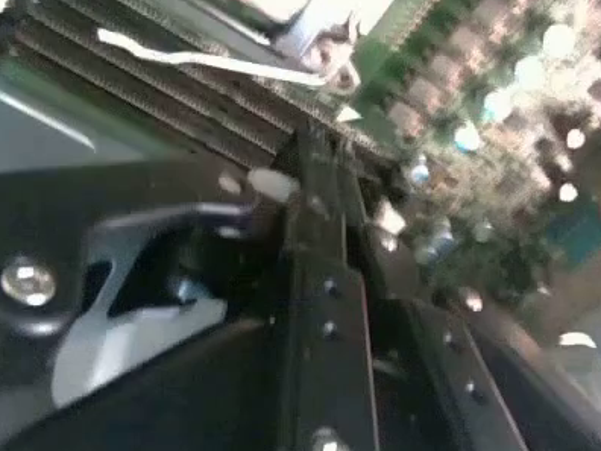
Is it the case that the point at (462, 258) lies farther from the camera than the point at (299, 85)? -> Yes.
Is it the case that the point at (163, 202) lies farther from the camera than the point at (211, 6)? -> No.
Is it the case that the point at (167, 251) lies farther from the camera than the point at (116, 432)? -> Yes.
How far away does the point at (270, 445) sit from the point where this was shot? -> The camera is 64mm from the point at (270, 445).
